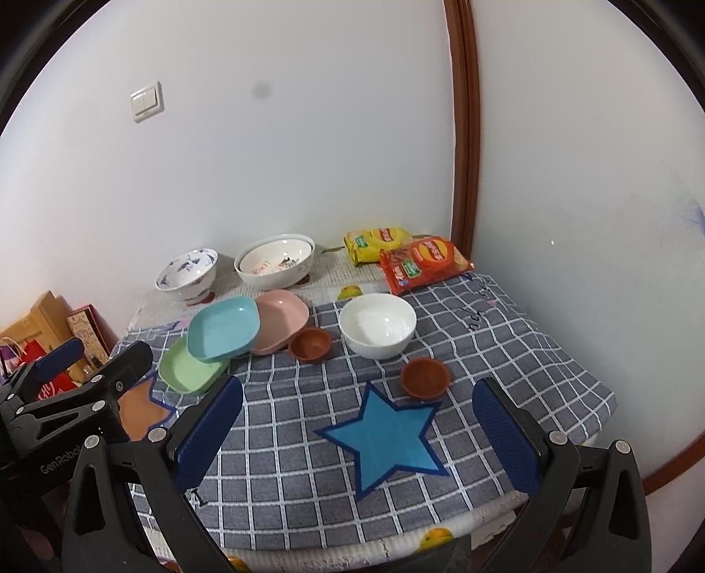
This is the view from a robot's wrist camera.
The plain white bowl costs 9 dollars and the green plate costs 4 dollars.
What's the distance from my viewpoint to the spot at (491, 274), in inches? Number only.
28.3
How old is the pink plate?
Can't tell from the photo.
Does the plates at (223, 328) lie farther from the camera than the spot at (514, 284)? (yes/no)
No
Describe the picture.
A gripper reaches over a table with a checked cloth holding bowls, colored plates, star shapes and two snack bags against a white wall.
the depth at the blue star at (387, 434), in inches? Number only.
12.9
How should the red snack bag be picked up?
Grip it gently by an edge so the contents aren't crushed.
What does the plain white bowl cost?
The plain white bowl costs 9 dollars.
